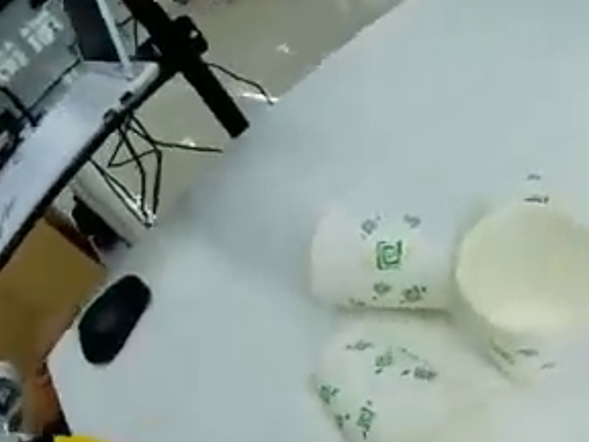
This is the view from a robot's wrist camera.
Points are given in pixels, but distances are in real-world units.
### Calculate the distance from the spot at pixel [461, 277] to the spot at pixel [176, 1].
6192 mm

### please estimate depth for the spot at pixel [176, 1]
5255 mm

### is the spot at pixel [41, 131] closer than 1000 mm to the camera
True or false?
true

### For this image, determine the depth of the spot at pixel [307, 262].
351 mm

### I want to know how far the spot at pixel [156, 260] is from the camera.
459 mm

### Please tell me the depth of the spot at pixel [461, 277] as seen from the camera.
183 mm

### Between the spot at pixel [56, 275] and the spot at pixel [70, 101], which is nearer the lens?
the spot at pixel [70, 101]

